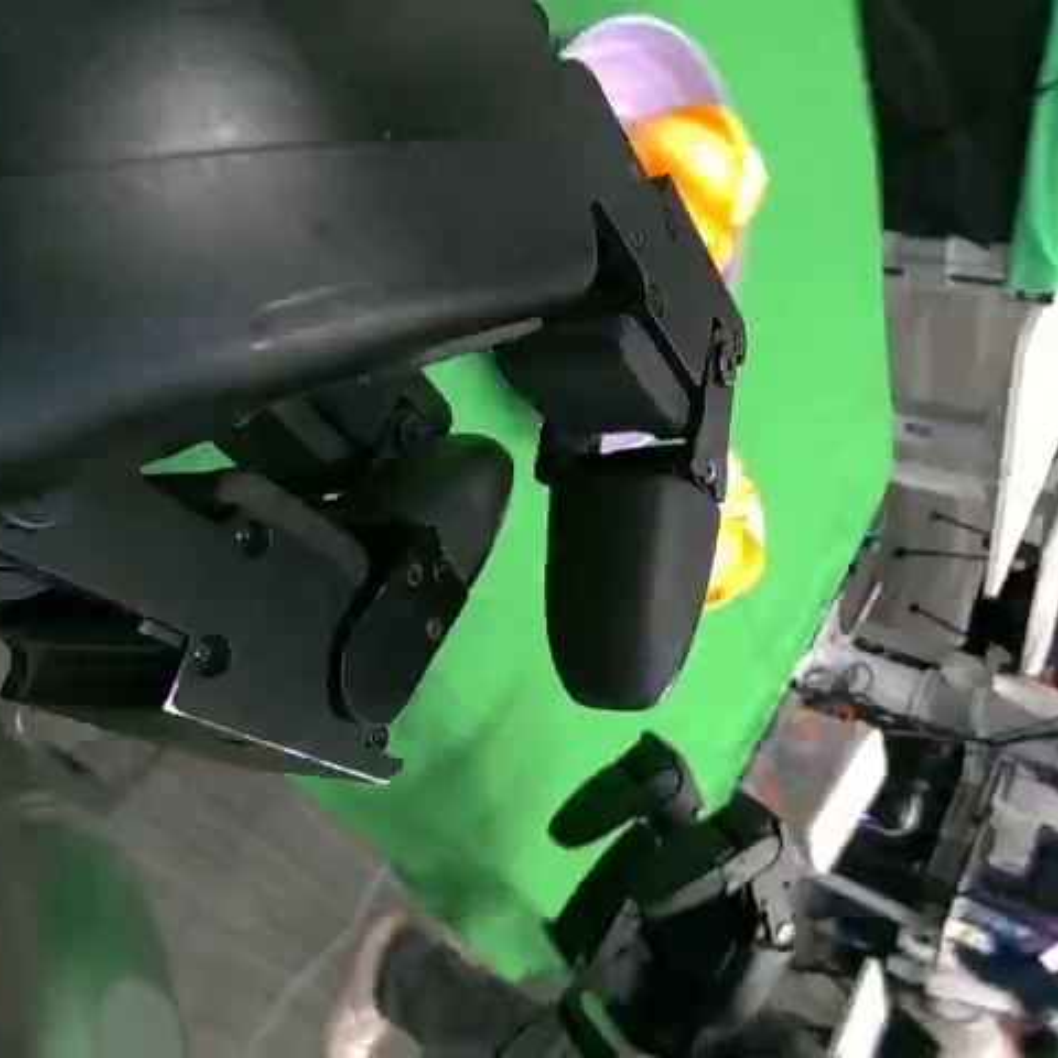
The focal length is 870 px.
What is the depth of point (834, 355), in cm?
71.9
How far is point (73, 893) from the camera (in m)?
0.405
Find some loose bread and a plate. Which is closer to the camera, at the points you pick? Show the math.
Loose bread: at (735, 554), depth ≈ 53.6 cm
Plate: at (638, 51), depth ≈ 39.3 cm
Compare the depths: 39.3 < 53.6
Closer to the camera: plate
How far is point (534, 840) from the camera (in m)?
0.502
